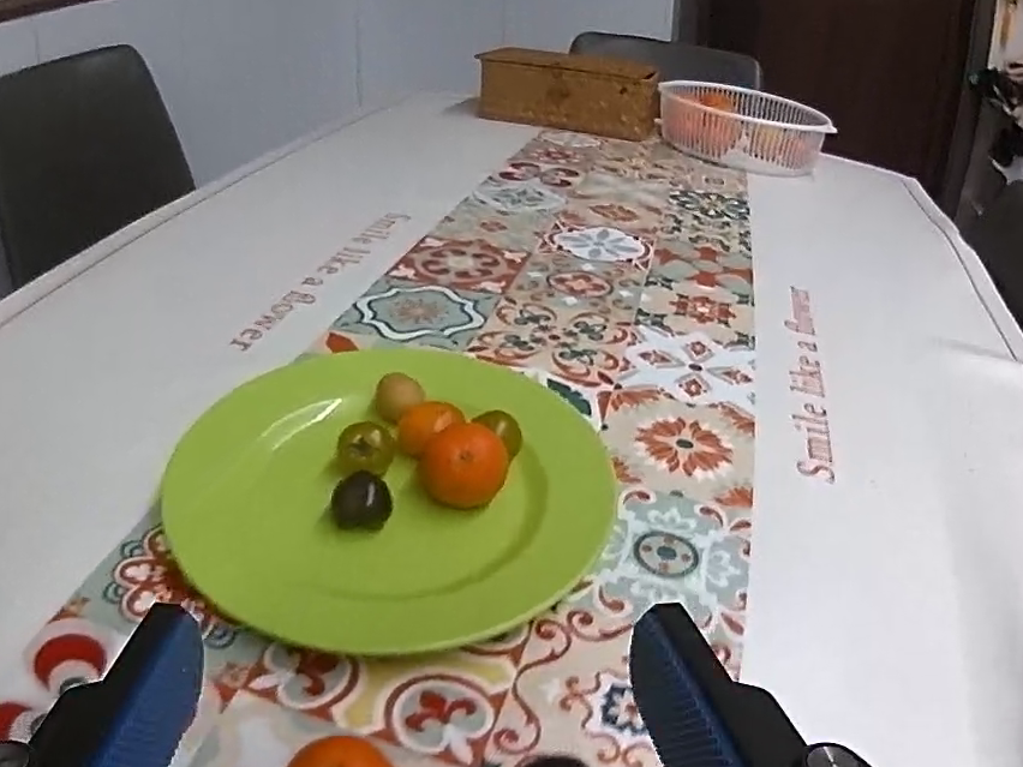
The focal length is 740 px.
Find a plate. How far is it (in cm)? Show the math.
Position in the image: (442, 577)
Edges: (161, 502), (615, 502)
Span in pixels = 615 - 161 = 454 px
Actual span ≈ 21.4 cm
Distance = focal length × actual span / span in pixels = 740 × 21.4 / 454 = 34.9 cm
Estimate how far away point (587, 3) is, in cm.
170.2
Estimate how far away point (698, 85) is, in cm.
100.5
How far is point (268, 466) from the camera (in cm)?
37.9
